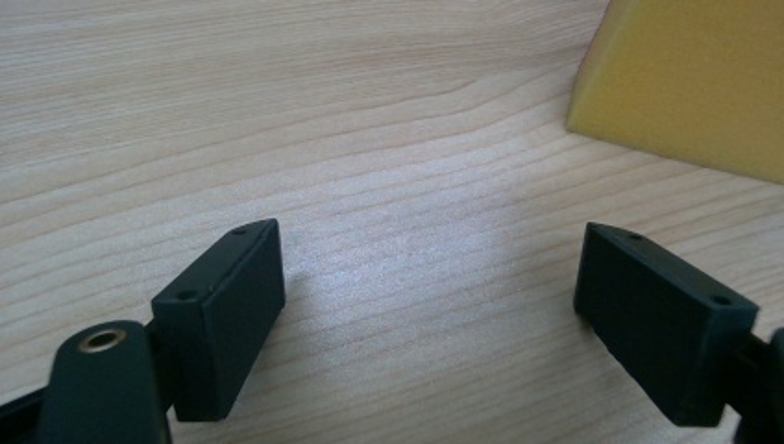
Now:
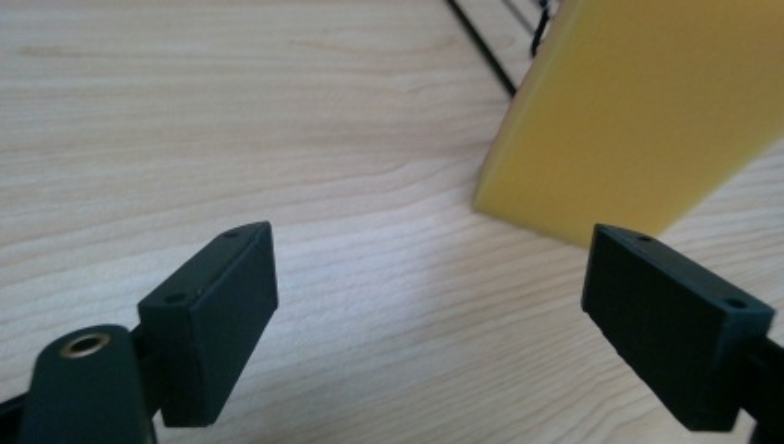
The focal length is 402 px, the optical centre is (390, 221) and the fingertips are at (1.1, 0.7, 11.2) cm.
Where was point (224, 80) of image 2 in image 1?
[259, 2]
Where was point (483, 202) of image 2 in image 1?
[578, 125]
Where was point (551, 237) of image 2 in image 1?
[678, 160]
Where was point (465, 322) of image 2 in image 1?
[563, 269]
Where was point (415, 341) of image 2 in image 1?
[498, 294]
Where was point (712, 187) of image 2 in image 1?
out of view
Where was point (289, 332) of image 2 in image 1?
[341, 284]
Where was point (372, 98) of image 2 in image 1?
[433, 6]
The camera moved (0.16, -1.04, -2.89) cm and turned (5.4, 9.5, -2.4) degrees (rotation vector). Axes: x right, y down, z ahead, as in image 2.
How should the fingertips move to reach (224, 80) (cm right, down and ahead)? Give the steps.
Match in image 1: (259, 2)
Lens distortion: small
Corrected for the turn = (259, 2) rotated by (-5.4, -9.5, 2.4) degrees = (198, 29)
Disparity in y = 29 - 80 = -51 px
Pixels from centre = 29 - 221 = -192 px
Depth = (focal length * move down - pixels from centre * move ahead) / disparity = (402 * (-1.04) - (-192) * (-2.89)) / (-51) = (-418.08 - 554.88) / (-51) = -972.96 / (-51) = 19.1 cm
Right of the camera = (x - centre x) * depth / focal length = (224 - 390) * 19.1 / 402 = -7.9 cm
Down from the camera = (y - centre y) * depth / focal length = (80 - 221) * 19.1 / 402 = -6.7 cm
Offset = (right, down, depth) - fingertips = (-7.9, -6.7, 19.1) - (1.1, 0.7, 11.2) = (-9.0, -7.4, 7.9) cm
Would the fingertips close on that exact spot? no
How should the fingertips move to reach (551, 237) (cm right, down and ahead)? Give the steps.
Match in image 1: (678, 160)
Lens distortion: small
Corrected for the turn = (678, 160) rotated by (-5.4, -9.5, 2.4) degrees = (587, 212)
Disparity in x = 587 - 551 = 36 px
Pixels from centre = 587 - 390 = 197 px
Depth = (focal length * move right - pixels from centre * move ahead) / disparity = (402 * 0.16 - 197 * (-2.89)) / 36 = (64.32 - (-569.33)) / 36 = 633.65 / 36 = 17.6 cm
Right of the camera = (x - centre x) * depth / focal length = (551 - 390) * 17.6 / 402 = 7.0 cm
Down from the camera = (y - centre y) * depth / focal length = (237 - 221) * 17.6 / 402 = 0.7 cm
Offset = (right, down, depth) - fingertips = (7.0, 0.7, 17.6) - (1.1, 0.7, 11.2) = (5.9, 0.0, 6.4) cm
Would the fingertips close on that exact spot? no
